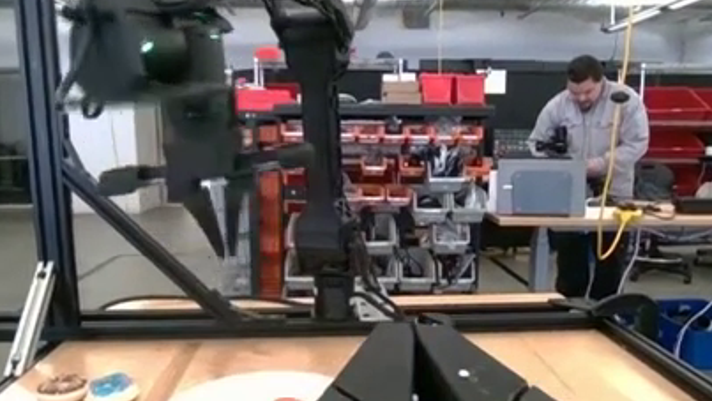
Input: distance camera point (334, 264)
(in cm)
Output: roughly 75.3 cm
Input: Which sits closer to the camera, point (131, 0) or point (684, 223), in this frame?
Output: point (131, 0)
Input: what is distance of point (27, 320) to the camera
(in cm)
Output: roughly 69.0 cm
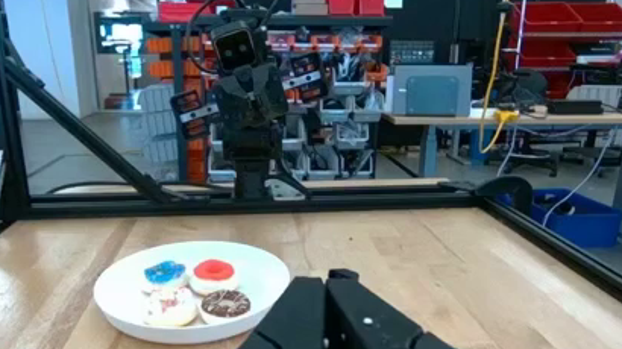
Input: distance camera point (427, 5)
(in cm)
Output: roughly 452.2 cm
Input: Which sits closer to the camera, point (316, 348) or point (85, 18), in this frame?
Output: point (316, 348)
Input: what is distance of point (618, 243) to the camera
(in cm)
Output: roughly 290.8 cm
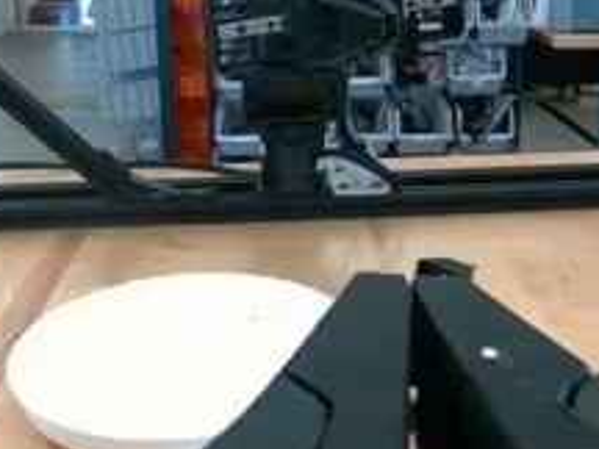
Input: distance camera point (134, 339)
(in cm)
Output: roughly 54.5 cm
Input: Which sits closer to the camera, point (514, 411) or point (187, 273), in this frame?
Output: point (514, 411)
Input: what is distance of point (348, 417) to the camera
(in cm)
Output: roughly 6.8 cm
